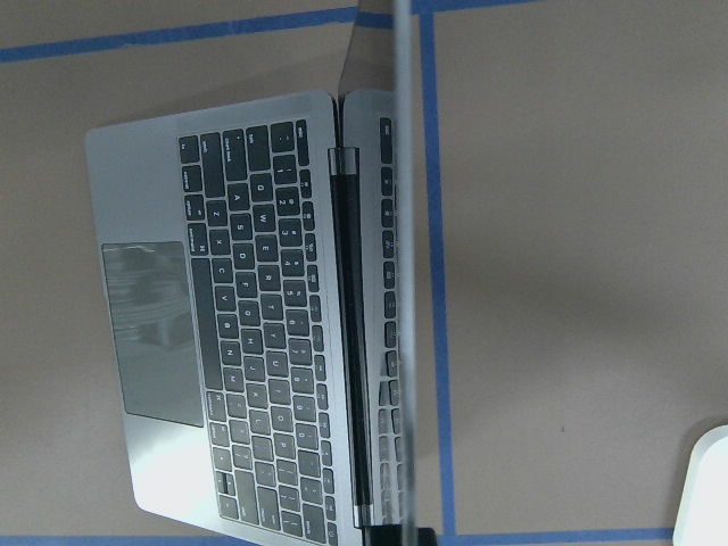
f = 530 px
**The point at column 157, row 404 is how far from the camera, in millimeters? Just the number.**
381

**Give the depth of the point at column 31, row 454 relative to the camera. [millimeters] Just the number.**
417

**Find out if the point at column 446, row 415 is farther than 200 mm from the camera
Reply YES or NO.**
YES.

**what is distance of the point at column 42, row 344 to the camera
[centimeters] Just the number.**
40.3

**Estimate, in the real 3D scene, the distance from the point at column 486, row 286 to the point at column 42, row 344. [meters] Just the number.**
0.336

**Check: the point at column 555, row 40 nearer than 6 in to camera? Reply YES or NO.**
NO.

